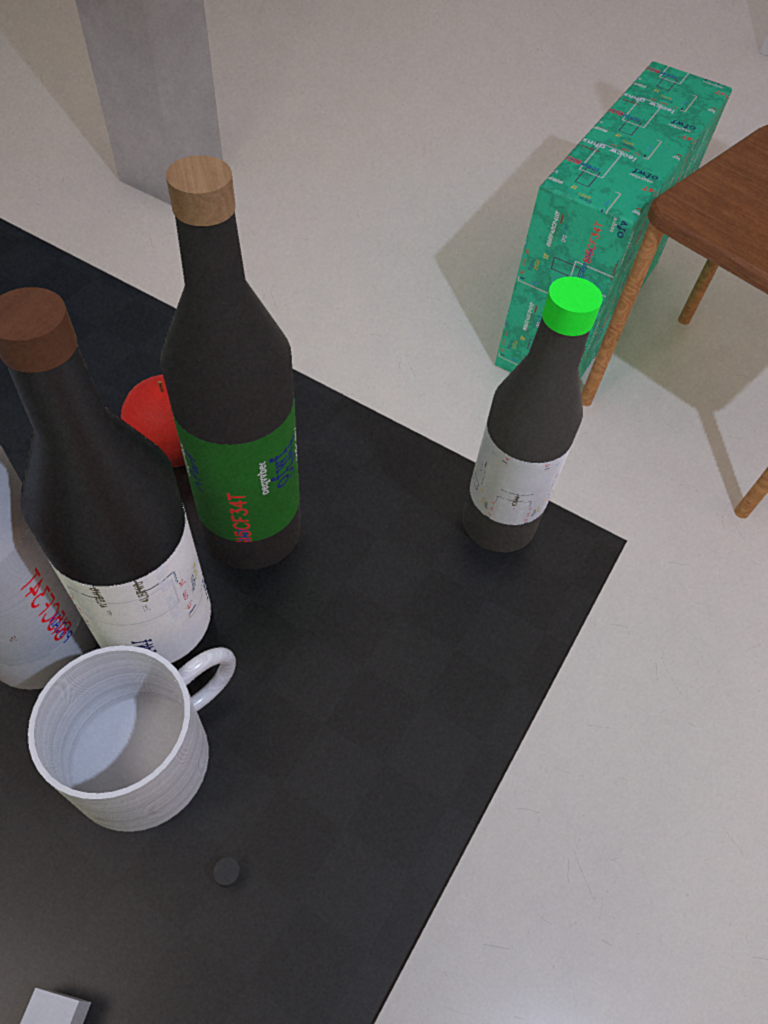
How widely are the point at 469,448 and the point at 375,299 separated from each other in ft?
1.532

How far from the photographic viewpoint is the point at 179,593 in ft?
1.452

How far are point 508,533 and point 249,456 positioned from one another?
0.215m

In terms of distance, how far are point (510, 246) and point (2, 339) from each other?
1769mm

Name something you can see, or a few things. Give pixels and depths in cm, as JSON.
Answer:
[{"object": "bottle", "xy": [229, 380], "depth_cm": 42.0}]

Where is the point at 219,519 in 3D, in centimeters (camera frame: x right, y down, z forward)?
(-11.4, 0.5, 52.8)

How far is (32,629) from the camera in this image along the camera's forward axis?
46.1cm

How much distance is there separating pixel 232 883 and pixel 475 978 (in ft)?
2.383

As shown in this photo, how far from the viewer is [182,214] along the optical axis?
356 millimetres

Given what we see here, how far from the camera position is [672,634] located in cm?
132.1

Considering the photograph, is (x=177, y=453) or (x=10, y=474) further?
(x=177, y=453)

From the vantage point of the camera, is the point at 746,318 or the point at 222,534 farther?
the point at 746,318

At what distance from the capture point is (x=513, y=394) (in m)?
0.483

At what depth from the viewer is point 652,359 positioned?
1.698m

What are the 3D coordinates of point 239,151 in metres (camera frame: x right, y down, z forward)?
(-0.387, -0.965, 2.048)

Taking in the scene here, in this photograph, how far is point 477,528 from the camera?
592mm

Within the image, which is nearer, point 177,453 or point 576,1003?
point 177,453

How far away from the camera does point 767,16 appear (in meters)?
2.706
